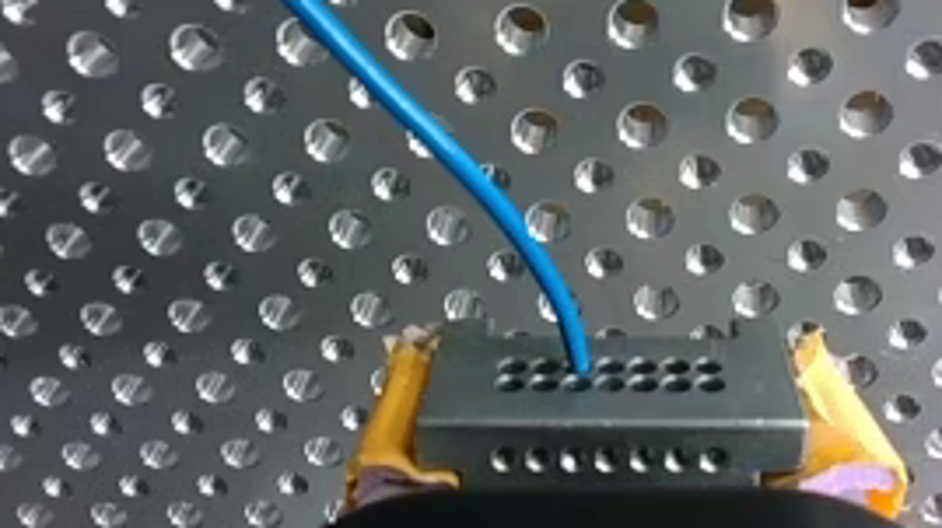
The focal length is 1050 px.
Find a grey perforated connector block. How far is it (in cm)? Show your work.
Location: (681, 417)
Opposite edges: (425, 403), (800, 403)
Span in the image = 800 - 425 = 375 px
Actual span ≈ 4.0 cm
Distance = focal length * actual span / span in the image = 1050 * 4.0 / 375 = 11.2 cm
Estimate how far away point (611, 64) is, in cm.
18.8
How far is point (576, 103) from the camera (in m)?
0.193
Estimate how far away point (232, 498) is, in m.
0.258
